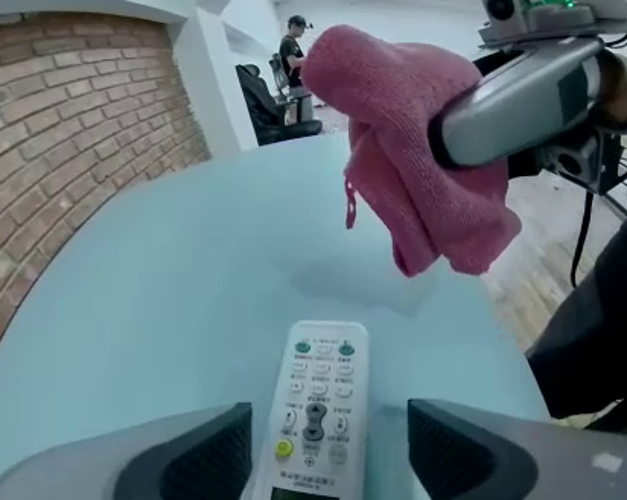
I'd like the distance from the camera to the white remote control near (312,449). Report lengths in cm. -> roughly 7.6cm
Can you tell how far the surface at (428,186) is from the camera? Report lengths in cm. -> roughly 10.3cm
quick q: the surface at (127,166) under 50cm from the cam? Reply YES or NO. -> NO
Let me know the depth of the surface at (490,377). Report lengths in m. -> roughly 0.095m
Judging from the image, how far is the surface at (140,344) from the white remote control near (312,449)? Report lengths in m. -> roughly 0.168m
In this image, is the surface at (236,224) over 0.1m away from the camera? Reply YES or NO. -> YES
